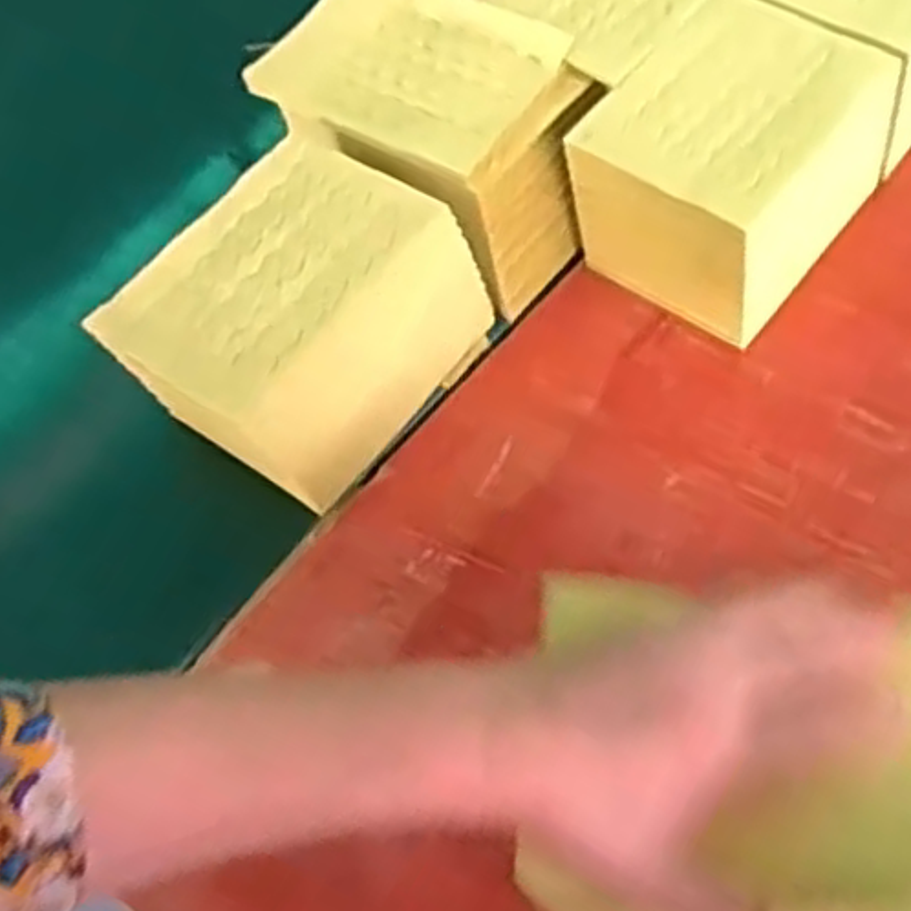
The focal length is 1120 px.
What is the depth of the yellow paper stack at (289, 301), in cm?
61.8
